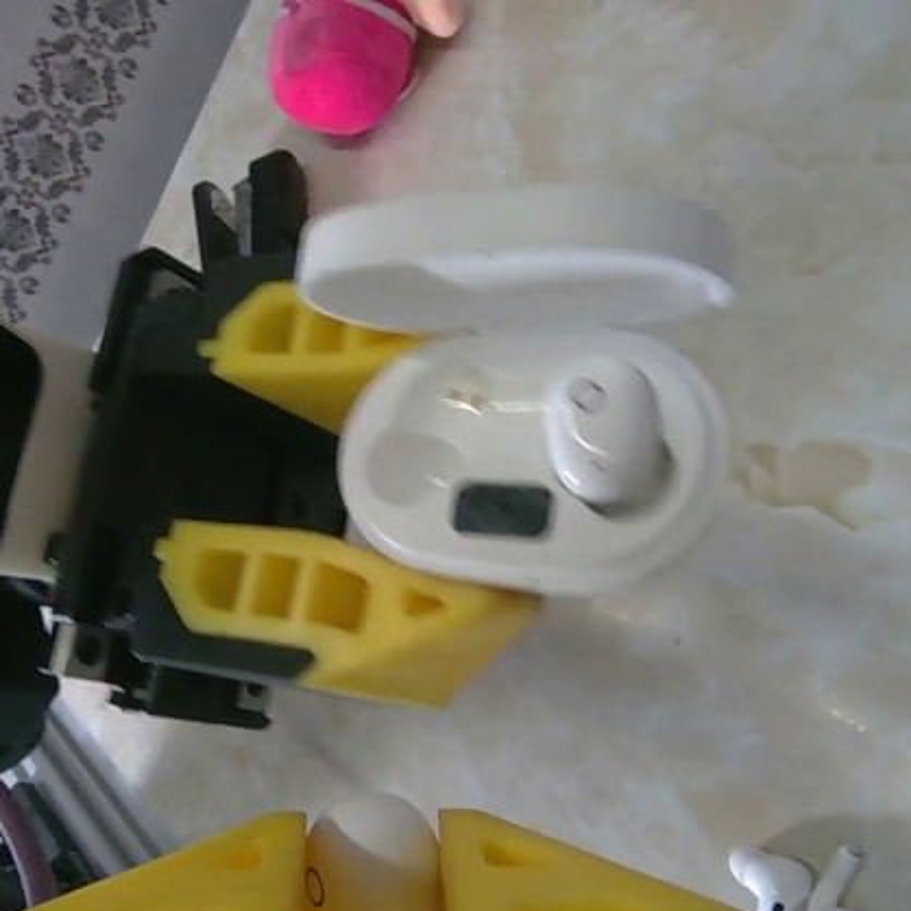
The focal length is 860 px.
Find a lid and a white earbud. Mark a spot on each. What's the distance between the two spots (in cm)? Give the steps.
Lid: at (543, 256), depth ≈ 9.9 cm
White earbud: at (781, 881), depth ≈ 25.2 cm
Gap across the image ≈ 17.0 cm
Depth gap = 25.2 − 9.9 = 15.3 cm
Straight-line distance = √(gap across the image² + depth gap²) = √(17.0² + 15.3²) = 22.9 cm
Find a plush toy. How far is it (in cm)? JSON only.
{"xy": [338, 53], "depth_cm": 43.8}
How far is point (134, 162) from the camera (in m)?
0.672
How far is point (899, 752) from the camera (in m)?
0.249
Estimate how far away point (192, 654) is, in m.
0.148
